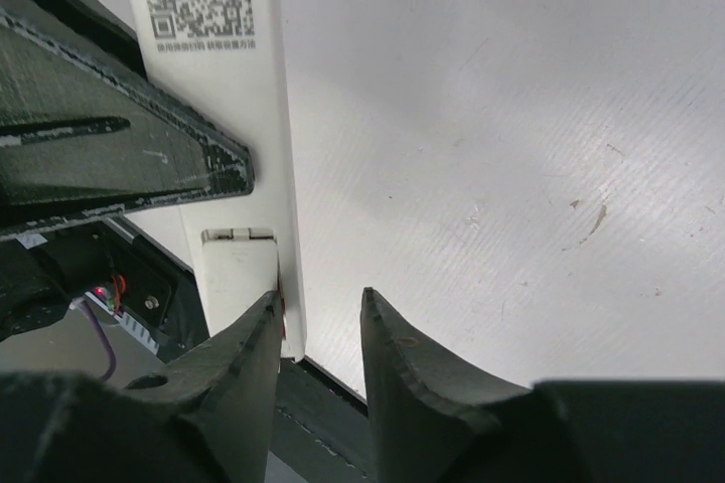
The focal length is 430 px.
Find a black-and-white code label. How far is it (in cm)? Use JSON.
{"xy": [196, 25], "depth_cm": 10.8}
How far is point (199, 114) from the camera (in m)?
0.120
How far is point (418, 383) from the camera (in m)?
0.069
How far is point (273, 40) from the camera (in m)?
0.111
